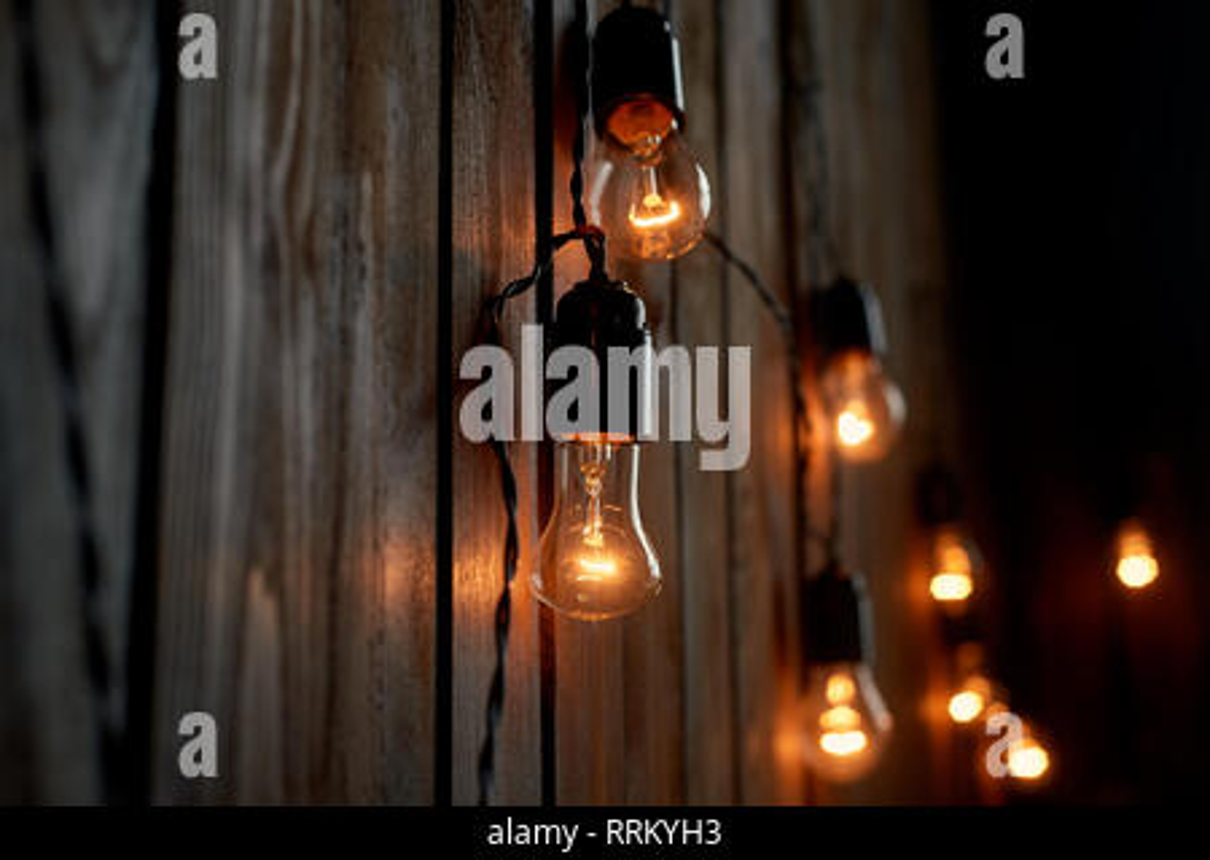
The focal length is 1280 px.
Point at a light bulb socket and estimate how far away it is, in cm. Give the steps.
Location: (606, 331)
Edges: (592, 278), (630, 439)
Span in the image = √((630 - 592)² + (439 - 278)²) = 165 px
Physical span ≈ 7.2 cm
Distance from the camera = focal length × physical span / span in the image = 1280 × 7.2 / 165 = 55.9 cm
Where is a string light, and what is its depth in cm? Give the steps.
Location: (600, 471)
Edges: (595, 619), (606, 278)
Span in the image = √((606 - 595)² + (619 - 278)²) = 341 px
Physical span ≈ 15.2 cm
Distance from the camera = focal length × physical span / span in the image = 1280 × 15.2 / 341 = 57.1 cm
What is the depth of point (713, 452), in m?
0.821
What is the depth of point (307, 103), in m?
0.530
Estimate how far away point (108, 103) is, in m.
0.452
